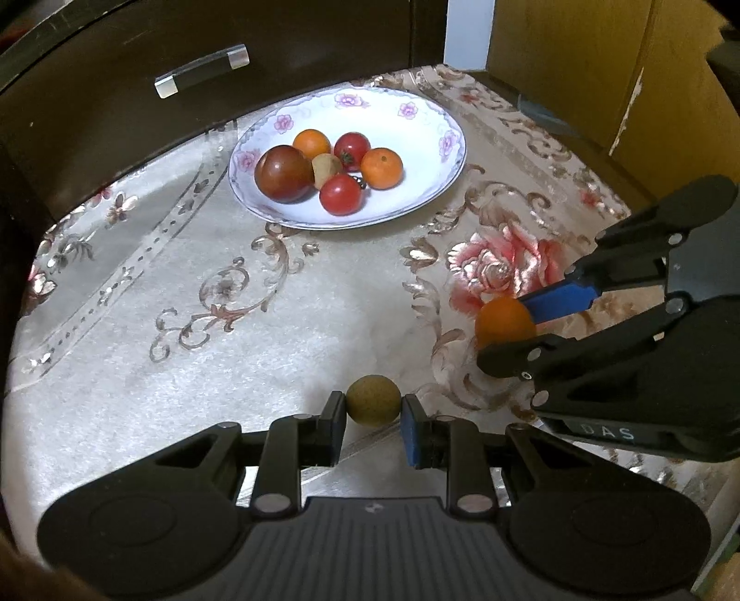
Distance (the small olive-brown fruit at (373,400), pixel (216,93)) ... 0.317 m
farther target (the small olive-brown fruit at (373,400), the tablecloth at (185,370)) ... the tablecloth
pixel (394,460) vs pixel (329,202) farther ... pixel (329,202)
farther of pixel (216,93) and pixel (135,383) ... pixel (216,93)
